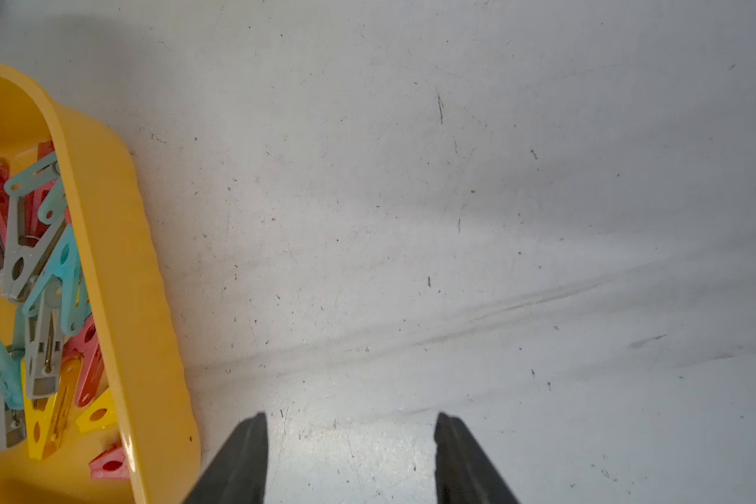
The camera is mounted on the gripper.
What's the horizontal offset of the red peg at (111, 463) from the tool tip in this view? 14.0 cm to the left
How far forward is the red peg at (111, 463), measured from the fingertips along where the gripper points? roughly 7.9 cm
